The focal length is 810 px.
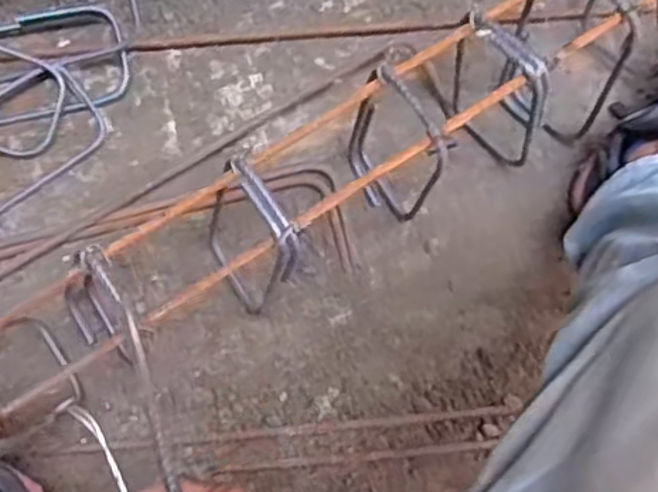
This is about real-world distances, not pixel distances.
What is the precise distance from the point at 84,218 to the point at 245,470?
314 millimetres

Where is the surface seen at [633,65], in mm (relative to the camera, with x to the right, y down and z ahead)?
(341, -204, 997)

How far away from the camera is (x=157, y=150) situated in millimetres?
862

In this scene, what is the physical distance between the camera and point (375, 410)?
2.790ft

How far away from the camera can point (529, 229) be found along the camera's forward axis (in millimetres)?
916

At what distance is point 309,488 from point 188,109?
426 millimetres

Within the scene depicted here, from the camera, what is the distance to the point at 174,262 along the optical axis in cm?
84.6

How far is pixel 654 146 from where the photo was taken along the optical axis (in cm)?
83.2

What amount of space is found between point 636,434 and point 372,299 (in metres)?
0.456

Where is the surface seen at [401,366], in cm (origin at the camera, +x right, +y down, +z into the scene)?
(7.3, 12.9, 86.8)

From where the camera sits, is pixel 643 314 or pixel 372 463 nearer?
pixel 643 314

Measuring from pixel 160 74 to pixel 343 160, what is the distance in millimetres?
224

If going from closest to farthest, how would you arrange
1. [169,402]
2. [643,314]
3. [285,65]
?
[643,314] → [169,402] → [285,65]

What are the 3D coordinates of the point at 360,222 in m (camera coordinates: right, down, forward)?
(0.031, -0.024, 0.883)

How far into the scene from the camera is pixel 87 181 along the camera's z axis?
0.845 metres

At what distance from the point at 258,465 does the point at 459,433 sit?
0.212 metres

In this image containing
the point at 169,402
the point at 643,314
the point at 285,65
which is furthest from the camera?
the point at 285,65

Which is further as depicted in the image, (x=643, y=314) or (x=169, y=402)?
(x=169, y=402)

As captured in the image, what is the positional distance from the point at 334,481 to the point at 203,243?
283 mm

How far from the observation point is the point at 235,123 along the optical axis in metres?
0.895

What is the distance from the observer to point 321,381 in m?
0.847

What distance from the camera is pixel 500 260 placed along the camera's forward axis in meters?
0.909

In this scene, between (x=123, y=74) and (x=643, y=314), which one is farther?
(x=123, y=74)
